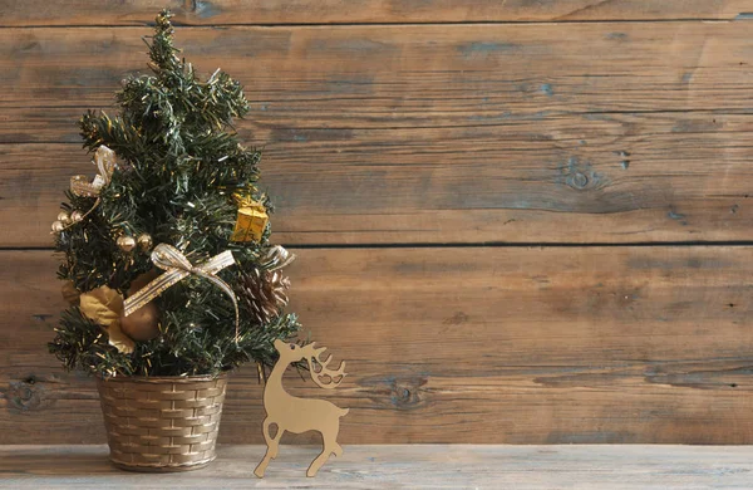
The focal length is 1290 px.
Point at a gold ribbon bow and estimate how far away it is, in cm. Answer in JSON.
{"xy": [178, 274], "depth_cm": 95.5}
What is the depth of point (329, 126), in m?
1.11
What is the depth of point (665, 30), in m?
1.12
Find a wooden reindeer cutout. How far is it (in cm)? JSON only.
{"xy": [301, 407], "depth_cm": 97.2}
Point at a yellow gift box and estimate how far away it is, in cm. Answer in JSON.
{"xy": [250, 220], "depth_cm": 99.4}
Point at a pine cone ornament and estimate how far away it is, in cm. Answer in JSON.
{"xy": [264, 293], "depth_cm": 100.5}
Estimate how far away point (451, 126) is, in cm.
111.6
